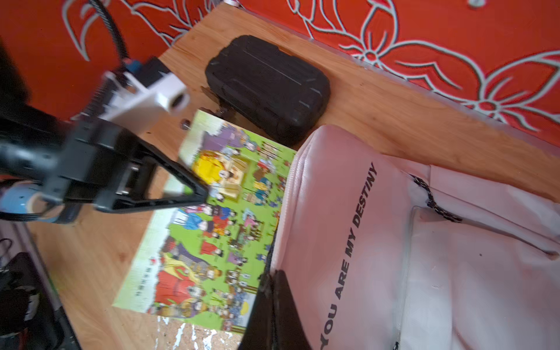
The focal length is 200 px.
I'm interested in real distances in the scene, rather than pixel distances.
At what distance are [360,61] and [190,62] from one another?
16.95 inches

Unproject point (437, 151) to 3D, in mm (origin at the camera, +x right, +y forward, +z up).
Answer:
(289, 345, 32)

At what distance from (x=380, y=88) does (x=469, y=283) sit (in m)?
0.336

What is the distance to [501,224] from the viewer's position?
25.8cm

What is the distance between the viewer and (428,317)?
21.4 centimetres

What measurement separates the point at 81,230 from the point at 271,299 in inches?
19.54

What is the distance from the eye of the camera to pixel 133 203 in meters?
0.178

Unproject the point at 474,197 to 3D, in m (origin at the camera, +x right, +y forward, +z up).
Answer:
(0.287, 0.280, -0.036)

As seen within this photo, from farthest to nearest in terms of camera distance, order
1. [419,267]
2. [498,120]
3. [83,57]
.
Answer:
[83,57] > [498,120] > [419,267]

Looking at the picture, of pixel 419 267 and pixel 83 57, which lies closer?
pixel 419 267

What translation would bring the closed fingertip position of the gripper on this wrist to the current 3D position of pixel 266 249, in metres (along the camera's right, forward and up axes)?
(-0.009, 0.116, -0.028)

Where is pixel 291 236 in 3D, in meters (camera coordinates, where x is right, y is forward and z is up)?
(0.010, 0.112, -0.035)

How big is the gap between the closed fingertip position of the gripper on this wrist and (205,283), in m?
0.131

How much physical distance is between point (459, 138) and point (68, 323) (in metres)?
0.739

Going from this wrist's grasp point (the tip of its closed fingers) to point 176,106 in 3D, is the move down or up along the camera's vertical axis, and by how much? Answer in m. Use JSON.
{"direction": "up", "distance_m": 0.119}

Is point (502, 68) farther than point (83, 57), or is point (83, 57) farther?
point (83, 57)

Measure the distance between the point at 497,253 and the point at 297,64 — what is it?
383 millimetres

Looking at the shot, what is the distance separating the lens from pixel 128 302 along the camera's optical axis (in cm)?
17.6

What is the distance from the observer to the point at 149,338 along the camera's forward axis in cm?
30.4

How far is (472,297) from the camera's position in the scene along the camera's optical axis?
21.7 cm

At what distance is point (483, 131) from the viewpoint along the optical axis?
0.346 metres

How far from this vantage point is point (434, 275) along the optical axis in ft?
0.742

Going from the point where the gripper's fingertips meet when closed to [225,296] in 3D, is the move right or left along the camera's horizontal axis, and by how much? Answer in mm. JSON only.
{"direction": "left", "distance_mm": 49}

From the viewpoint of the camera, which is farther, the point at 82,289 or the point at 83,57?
the point at 83,57

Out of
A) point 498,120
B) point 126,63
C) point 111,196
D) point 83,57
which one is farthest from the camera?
point 83,57

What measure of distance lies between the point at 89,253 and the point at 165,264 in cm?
30.8

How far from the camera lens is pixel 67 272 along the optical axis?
0.360m
